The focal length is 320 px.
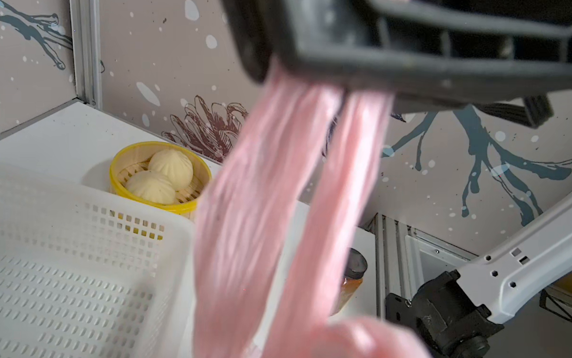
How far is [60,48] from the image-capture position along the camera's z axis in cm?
66.6

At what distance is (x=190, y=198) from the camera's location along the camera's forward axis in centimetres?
53.2

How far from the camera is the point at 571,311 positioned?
71.3cm

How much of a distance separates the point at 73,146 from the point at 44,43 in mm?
227

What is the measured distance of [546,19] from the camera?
2.78 inches

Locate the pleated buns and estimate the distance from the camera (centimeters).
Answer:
(171, 167), 52.2 centimeters

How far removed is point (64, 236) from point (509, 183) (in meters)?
0.77

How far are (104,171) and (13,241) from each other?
0.663ft

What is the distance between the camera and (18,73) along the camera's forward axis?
58.1 centimetres

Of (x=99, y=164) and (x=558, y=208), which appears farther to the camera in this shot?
(x=99, y=164)

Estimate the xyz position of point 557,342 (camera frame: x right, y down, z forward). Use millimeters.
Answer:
(489, 284, 623)

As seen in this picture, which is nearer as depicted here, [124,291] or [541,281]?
[541,281]

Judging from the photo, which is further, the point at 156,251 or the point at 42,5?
the point at 42,5

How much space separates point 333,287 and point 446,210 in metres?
0.73

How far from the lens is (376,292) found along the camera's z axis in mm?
564

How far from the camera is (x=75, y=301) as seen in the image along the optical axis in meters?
0.35

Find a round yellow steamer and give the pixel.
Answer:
(160, 201)

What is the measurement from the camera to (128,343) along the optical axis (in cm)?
33.9

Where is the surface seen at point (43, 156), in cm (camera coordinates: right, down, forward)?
(-42.7, -3.7, 52.3)
